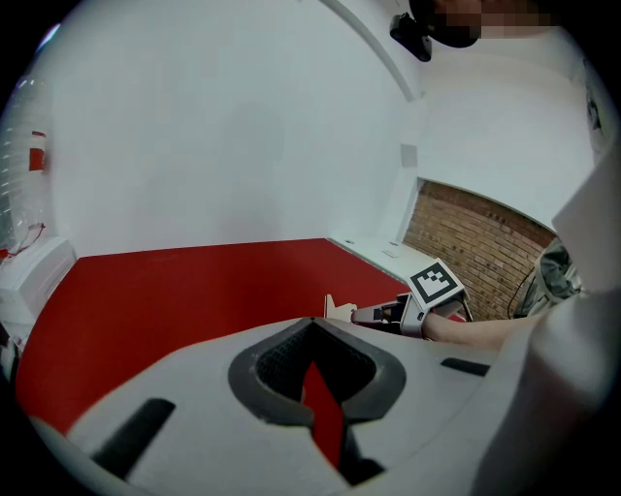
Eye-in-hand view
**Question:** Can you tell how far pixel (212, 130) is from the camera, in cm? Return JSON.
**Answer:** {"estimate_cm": 33.4}

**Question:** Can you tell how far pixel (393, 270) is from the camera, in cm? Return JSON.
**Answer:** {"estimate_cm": 67.2}

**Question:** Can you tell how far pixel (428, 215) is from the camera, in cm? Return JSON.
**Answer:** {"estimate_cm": 127.0}

